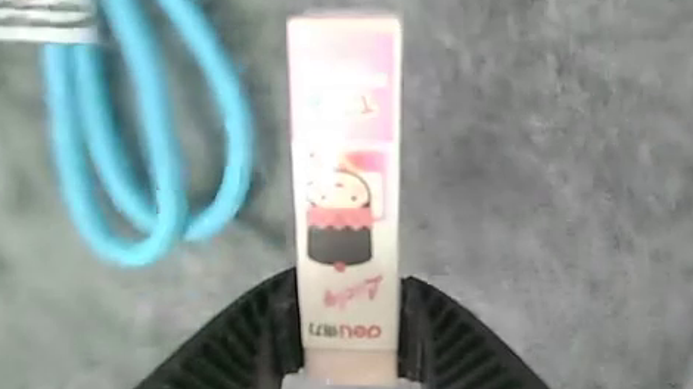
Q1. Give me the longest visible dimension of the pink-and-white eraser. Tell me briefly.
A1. Tip to tip, the pink-and-white eraser measures about 6.8 centimeters.

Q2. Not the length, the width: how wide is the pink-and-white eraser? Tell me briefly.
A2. For the pink-and-white eraser, the width is 1.8 centimeters.

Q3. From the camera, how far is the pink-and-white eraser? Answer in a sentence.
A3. The picture puts the pink-and-white eraser at a depth of 11.1 centimeters.

